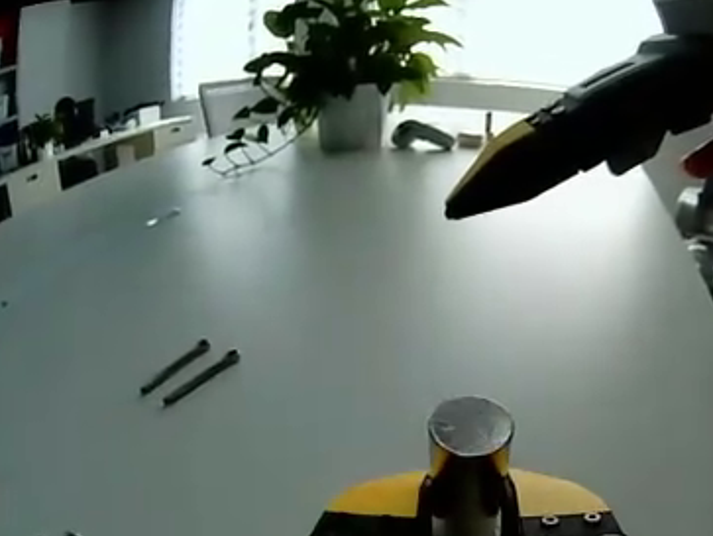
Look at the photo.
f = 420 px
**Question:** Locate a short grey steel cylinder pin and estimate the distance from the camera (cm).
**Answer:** <470, 456>, 8.0 cm

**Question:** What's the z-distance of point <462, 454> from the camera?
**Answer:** approximately 8.1 cm

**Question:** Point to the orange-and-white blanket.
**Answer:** not in frame

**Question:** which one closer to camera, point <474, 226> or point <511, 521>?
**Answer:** point <511, 521>

